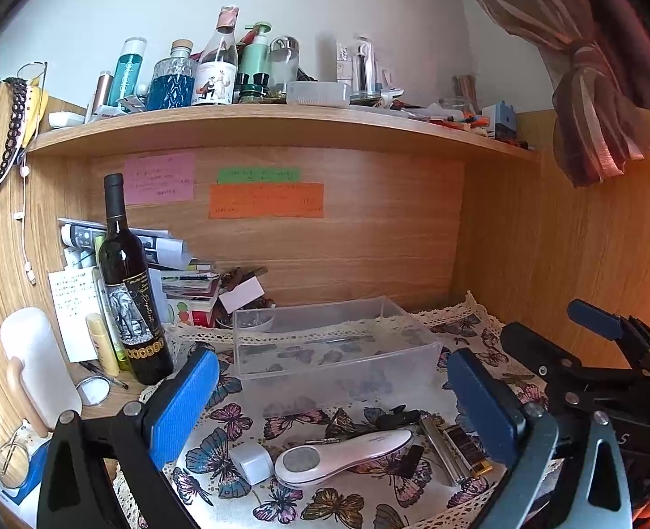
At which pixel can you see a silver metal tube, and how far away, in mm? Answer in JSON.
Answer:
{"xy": [442, 451], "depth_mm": 229}

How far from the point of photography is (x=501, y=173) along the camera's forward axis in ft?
1.381

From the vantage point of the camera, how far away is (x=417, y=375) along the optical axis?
333 mm

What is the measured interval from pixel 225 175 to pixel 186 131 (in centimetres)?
16.6

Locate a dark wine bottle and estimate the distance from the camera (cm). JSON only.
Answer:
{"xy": [129, 292], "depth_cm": 27.7}

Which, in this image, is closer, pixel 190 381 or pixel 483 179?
pixel 190 381

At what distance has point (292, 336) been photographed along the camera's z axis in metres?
0.443

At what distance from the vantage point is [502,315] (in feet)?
1.437

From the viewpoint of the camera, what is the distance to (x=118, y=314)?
0.273m

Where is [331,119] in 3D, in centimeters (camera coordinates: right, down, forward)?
(0.6, -14.9, 25.6)

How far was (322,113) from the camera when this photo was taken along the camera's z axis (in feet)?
0.821

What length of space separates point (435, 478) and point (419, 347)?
164 mm

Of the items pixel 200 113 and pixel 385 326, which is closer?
pixel 200 113

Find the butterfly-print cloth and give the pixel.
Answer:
(333,511)

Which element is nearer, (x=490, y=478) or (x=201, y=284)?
(x=490, y=478)

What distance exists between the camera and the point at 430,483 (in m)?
0.191

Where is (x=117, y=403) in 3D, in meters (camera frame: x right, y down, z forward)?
(-0.289, 0.188, 0.262)

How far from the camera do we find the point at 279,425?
0.899 feet

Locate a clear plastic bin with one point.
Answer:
(333, 345)

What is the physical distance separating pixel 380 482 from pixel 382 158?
0.508 meters

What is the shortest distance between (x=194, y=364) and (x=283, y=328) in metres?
0.348
